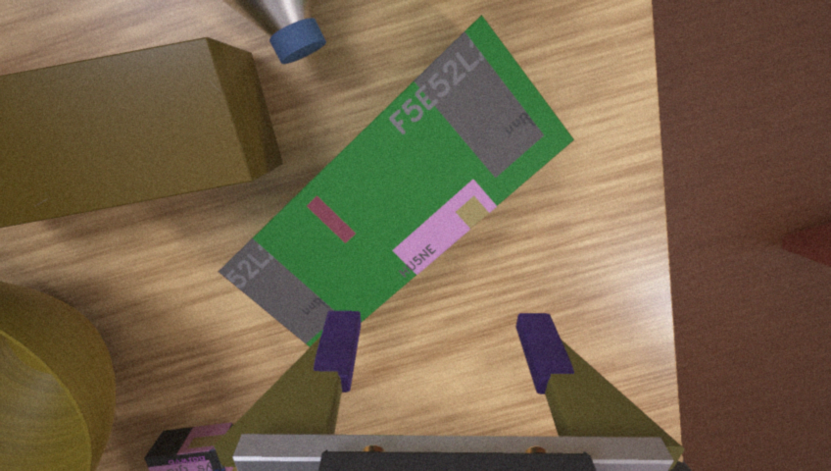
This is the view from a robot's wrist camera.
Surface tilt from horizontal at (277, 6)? about 29 degrees
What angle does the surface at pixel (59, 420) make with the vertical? about 42 degrees
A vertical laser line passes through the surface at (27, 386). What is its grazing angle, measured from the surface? about 47 degrees
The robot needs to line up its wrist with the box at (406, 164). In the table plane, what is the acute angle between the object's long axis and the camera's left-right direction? about 42 degrees
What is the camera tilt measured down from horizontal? about 71 degrees
